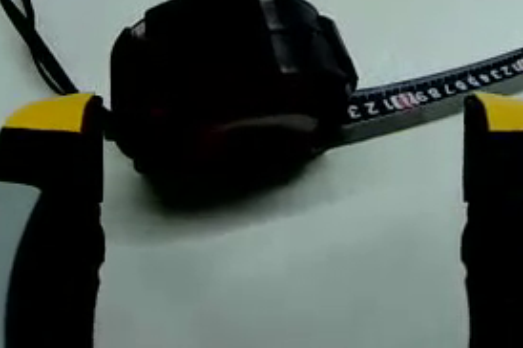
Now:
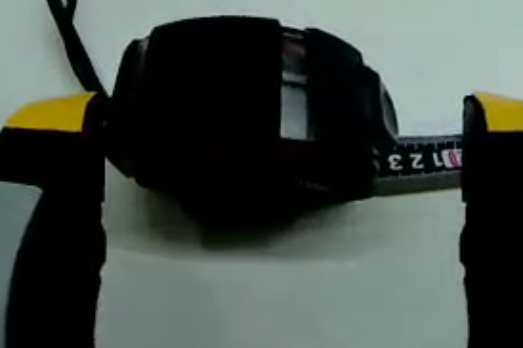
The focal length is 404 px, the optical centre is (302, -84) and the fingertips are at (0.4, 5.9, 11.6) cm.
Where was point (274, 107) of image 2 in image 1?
[269, 53]
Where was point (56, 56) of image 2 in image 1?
[24, 69]
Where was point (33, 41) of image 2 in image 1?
out of view
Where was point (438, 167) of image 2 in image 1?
[390, 110]
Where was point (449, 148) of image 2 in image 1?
[396, 94]
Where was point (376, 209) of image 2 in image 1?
[345, 156]
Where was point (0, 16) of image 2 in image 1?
out of view
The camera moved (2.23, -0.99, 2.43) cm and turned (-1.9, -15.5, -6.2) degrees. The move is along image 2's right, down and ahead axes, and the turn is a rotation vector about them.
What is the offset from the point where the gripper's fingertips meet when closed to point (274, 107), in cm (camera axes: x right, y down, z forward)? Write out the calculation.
In image 1: (269, 53)
Lens distortion: significant, but it mostly cancels in the depth
With the camera's turn undone = (269, 53) rotated by (1.9, 15.5, 6.2) degrees = (365, 41)
Disparity in x = 365 - 274 = 91 px
Pixels from centre = 365 - 302 = 63 px
Depth = (focal length * move right - pixels from centre * move ahead) / disparity = (404 * 2.23 - 63 * 2.43) / 91 = (900.92 - 153.09) / 91 = 747.83 / 91 = 8.2 cm
Right of the camera: about -0.6 cm
Down from the camera: about 4.2 cm
From the fingertips = (right, down, depth) - fingertips = (-0.6, 4.2, 8.2) - (0.4, 5.9, 11.6) = (-1.0, -1.7, -3.4) cm
Would the fingertips close on that exact spot? maybe
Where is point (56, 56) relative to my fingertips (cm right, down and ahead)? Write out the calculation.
In image 1: (24, 69)
Lens distortion: too large to triangulate
Depth by eye: about 15.6 cm
Right of the camera: about -11.6 cm
Down from the camera: about 6.6 cm
From the fingertips = (right, down, depth) - fingertips = (-11.6, 6.6, 15.6) - (0.4, 5.9, 11.6) = (-12.0, 0.7, 4.0) cm
Would the fingertips close on that exact spot? no
